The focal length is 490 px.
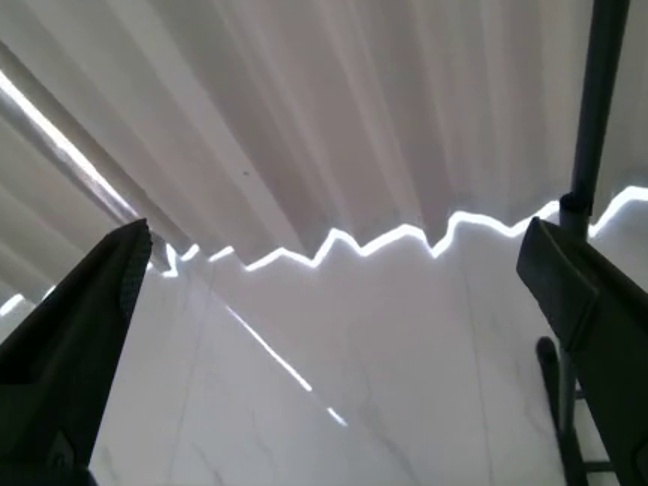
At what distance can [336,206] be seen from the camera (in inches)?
48.45

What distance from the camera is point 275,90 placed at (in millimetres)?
965

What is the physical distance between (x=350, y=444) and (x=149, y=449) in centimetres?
51.2

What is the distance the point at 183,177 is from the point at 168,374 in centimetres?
53.1

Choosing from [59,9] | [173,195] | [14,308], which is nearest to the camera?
[59,9]

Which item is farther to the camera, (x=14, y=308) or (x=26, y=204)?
(x=14, y=308)

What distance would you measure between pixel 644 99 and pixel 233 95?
79.7 centimetres

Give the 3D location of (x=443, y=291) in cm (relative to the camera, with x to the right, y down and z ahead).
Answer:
(28.0, 11.6, 117.6)

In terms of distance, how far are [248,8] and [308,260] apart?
682mm

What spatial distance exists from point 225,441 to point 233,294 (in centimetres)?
39.0

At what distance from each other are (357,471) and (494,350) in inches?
15.48

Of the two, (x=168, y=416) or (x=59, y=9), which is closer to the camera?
(x=59, y=9)

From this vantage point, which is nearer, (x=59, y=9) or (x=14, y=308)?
(x=59, y=9)

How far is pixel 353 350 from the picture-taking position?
116.7 centimetres

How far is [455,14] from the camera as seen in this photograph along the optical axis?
84.3 centimetres

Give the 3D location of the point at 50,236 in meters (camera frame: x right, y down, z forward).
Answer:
(-0.788, -0.020, 1.350)

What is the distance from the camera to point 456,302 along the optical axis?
1.156m

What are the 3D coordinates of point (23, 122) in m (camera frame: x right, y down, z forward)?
(-0.663, -0.266, 1.030)

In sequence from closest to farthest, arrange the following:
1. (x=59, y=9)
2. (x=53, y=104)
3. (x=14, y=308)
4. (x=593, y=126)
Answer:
(x=593, y=126) → (x=59, y=9) → (x=53, y=104) → (x=14, y=308)

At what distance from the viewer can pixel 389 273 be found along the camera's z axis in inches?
48.89

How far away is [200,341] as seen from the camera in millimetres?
1306

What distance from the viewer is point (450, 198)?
3.955 feet

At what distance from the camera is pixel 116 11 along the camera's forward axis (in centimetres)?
81.5
